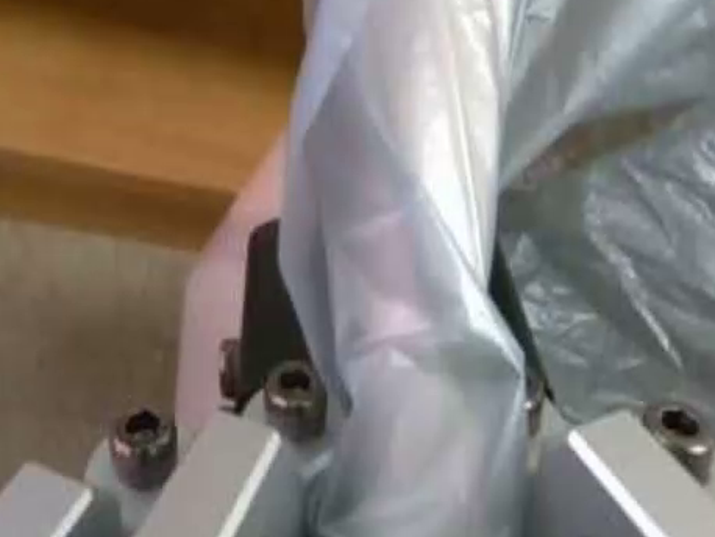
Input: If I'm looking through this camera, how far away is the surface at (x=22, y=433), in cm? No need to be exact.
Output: 41 centimetres
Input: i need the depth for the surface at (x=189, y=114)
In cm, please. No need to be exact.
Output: 45 centimetres
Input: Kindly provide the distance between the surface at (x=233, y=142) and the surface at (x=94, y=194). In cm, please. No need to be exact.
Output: 9 centimetres
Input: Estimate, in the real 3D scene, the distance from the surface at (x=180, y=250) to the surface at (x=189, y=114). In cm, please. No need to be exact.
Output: 7 centimetres
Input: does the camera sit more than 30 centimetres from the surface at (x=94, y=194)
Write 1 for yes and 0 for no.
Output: 1
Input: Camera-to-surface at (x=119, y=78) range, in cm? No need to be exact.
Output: 45 centimetres
